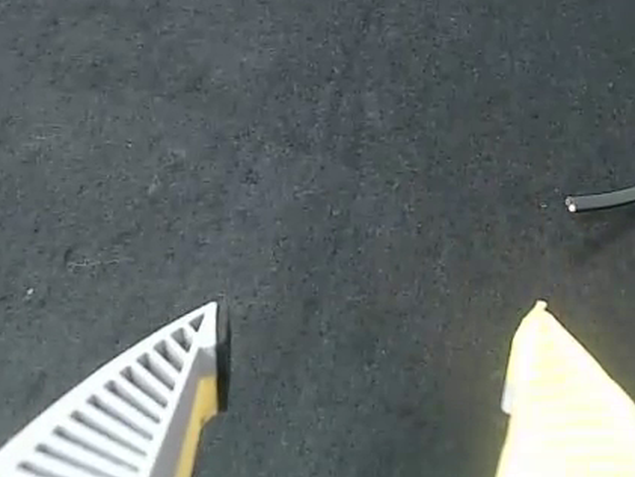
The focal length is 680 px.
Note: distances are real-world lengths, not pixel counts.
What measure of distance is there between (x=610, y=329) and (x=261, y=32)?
0.15m

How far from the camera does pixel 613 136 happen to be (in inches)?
8.96

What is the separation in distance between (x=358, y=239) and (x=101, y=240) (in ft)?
0.26

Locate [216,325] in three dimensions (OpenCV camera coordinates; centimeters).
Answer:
(-1.8, 1.5, 11.8)

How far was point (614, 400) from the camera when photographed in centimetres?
10.4

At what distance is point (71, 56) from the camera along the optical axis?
0.23 metres

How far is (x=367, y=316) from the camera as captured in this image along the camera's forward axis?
20.3cm

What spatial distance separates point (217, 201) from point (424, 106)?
0.08 m

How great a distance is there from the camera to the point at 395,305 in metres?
0.20

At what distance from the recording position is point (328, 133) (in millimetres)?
226

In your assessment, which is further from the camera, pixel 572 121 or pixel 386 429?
pixel 572 121

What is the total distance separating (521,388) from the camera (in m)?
0.11

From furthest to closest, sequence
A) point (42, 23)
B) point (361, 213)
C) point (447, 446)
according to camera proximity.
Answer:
point (42, 23) → point (361, 213) → point (447, 446)

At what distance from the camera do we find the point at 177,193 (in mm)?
217

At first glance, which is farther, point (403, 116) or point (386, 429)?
point (403, 116)

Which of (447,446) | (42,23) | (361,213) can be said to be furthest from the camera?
(42,23)

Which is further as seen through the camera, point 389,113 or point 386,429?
point 389,113

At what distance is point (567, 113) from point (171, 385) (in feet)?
0.58

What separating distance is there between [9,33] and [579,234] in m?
0.21

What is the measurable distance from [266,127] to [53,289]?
8.5cm

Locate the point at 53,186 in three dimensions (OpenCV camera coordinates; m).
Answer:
(-0.086, -0.017, 0.217)

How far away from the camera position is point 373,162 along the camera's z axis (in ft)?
0.73

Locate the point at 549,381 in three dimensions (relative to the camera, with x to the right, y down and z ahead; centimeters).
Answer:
(3.6, 2.2, 11.0)
